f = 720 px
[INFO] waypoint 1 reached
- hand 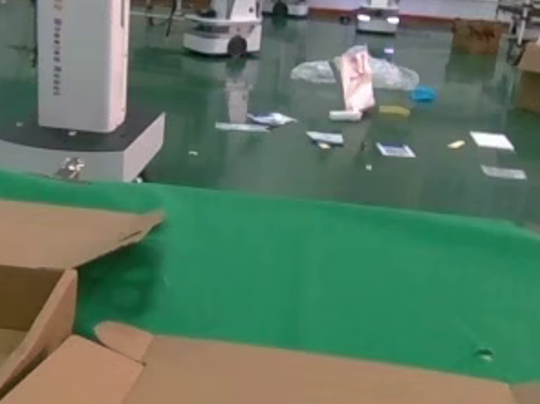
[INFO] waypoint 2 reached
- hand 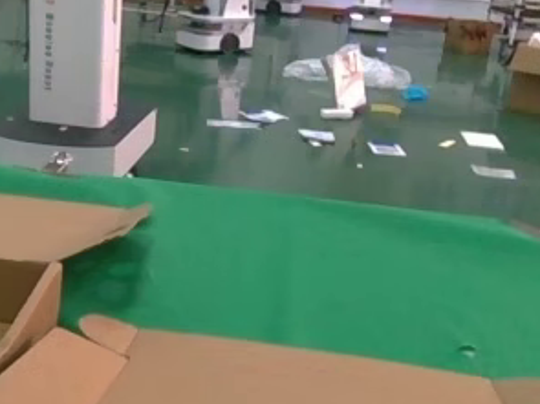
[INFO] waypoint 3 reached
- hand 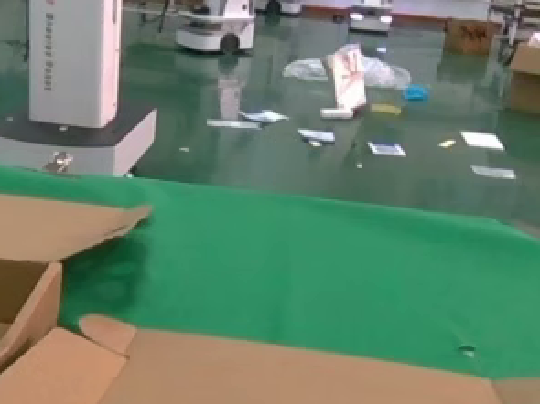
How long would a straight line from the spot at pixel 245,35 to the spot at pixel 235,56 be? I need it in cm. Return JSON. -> {"value_cm": 32}
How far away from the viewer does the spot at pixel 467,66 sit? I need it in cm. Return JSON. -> {"value_cm": 596}
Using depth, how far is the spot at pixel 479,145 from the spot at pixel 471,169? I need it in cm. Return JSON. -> {"value_cm": 43}
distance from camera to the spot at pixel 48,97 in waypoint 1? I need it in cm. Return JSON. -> {"value_cm": 256}
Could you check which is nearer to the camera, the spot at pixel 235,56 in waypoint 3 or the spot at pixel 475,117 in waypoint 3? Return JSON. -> {"value": "spot at pixel 475,117 in waypoint 3"}
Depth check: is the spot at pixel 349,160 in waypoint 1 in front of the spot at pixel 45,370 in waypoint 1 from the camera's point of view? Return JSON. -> {"value": false}
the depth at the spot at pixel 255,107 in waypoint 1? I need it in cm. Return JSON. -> {"value_cm": 426}
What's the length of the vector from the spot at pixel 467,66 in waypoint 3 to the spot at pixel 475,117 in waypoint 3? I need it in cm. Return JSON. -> {"value_cm": 163}
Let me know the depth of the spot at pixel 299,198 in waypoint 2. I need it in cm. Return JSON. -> {"value_cm": 79}
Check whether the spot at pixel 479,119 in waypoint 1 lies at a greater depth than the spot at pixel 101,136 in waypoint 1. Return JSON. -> {"value": true}
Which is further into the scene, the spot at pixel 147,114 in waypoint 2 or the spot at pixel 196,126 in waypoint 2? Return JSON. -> {"value": "spot at pixel 196,126 in waypoint 2"}
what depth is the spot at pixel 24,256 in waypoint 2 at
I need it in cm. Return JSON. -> {"value_cm": 49}
